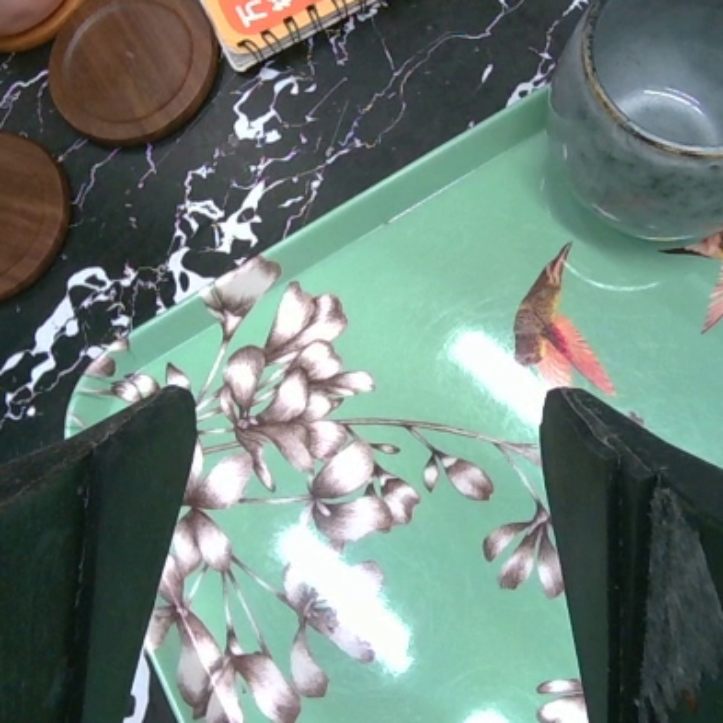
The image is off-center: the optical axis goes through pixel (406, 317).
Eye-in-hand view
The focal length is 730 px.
If the gripper had to move its fingertip point to the grey cup, what x, y, z displacement in centimeters along the camera axes (x forward, y right, z down) would that be? (15.8, 12.6, -11.8)
